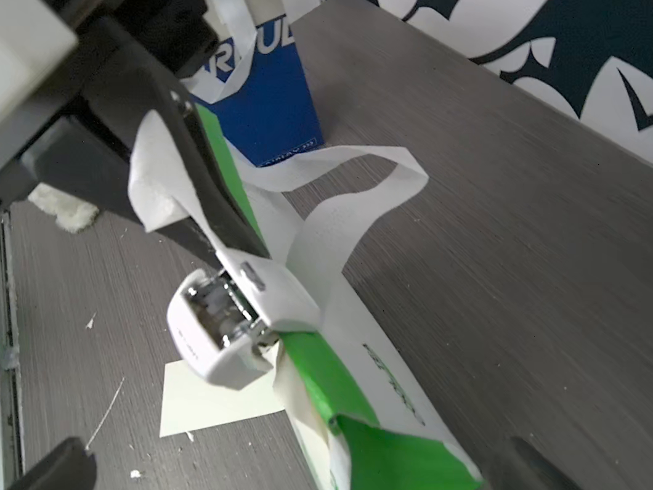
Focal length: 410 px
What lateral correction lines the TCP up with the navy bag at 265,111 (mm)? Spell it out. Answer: fifty millimetres left
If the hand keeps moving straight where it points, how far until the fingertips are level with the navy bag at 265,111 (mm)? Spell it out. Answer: four hundred twenty-six millimetres
